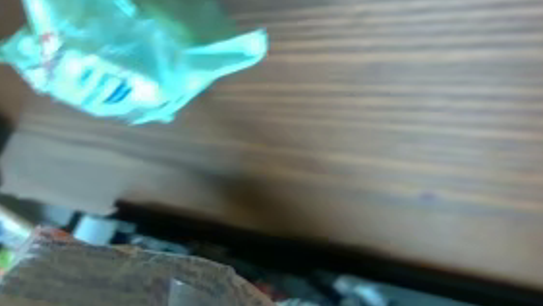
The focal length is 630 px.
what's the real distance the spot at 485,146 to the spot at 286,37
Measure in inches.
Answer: Around 3.4in
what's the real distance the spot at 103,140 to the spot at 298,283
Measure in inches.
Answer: Around 6.7in
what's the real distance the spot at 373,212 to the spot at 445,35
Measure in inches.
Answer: Around 6.4in
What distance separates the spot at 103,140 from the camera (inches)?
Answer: Around 17.2in
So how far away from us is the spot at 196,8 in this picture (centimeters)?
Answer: Around 20.3cm
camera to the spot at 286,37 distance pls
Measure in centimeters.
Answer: Around 23.3cm
